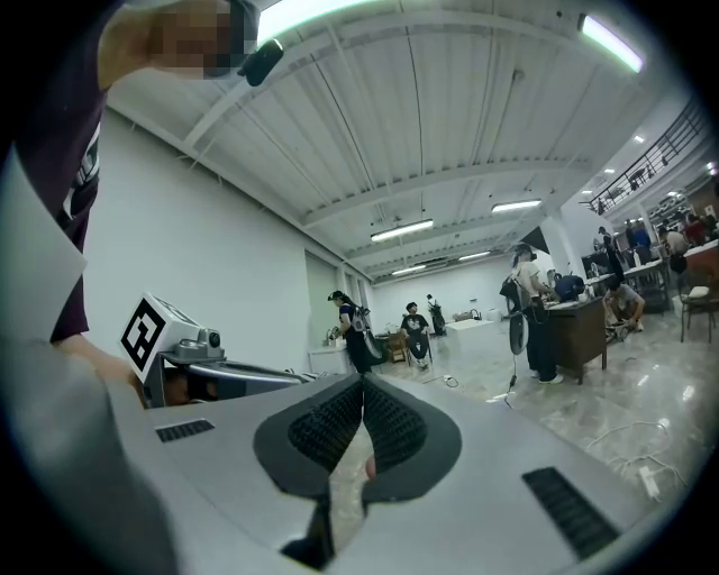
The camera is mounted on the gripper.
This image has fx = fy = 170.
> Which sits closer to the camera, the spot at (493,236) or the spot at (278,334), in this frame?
The spot at (278,334)
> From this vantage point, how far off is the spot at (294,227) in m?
2.75m
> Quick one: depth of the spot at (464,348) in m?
2.95m
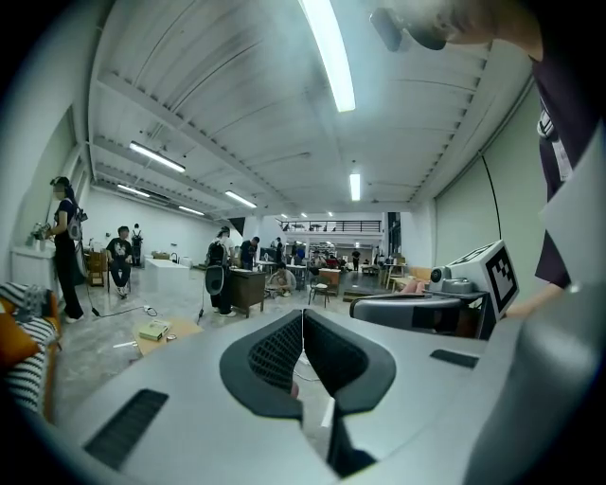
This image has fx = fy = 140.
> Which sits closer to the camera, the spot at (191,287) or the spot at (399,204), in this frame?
The spot at (191,287)
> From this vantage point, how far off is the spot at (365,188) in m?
3.53m
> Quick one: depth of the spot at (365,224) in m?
5.85m
